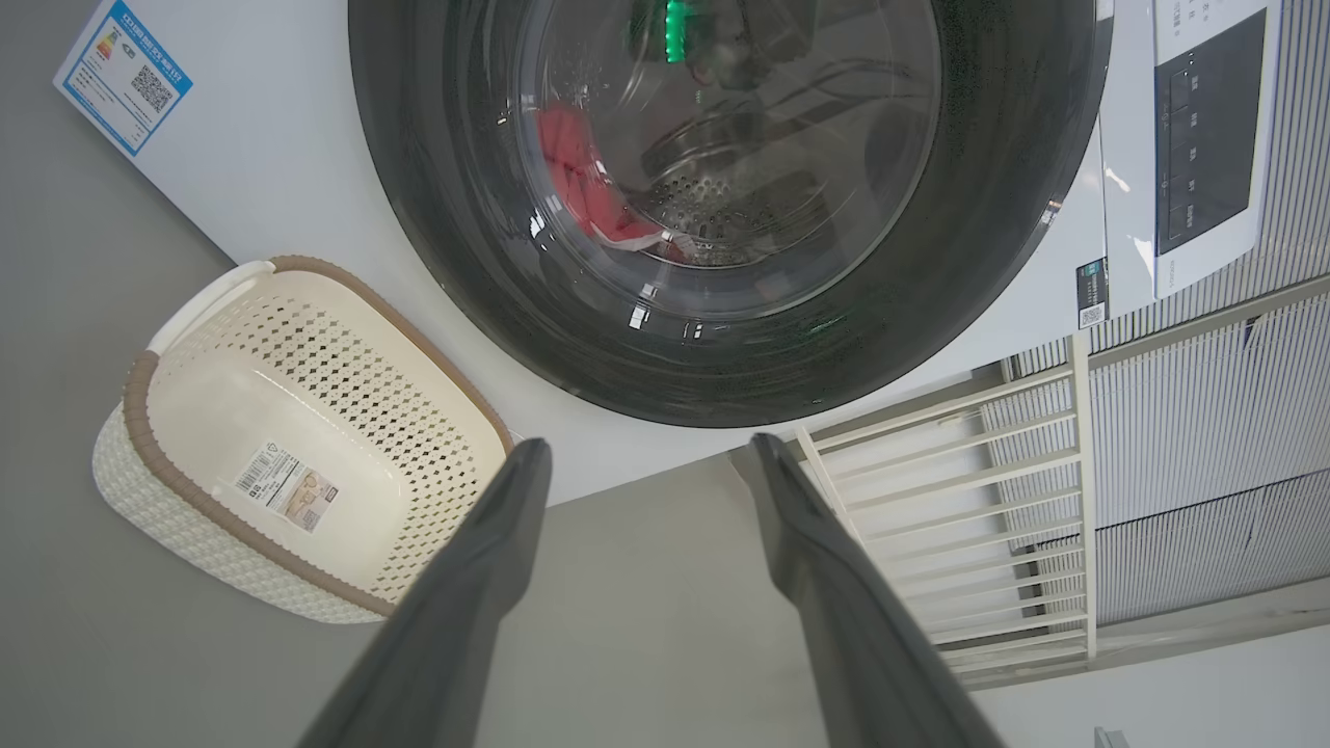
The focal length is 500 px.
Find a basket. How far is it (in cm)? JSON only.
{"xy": [302, 448], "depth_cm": 49.2}
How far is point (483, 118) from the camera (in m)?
0.363
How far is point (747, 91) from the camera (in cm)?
40.2
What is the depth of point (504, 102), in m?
0.372
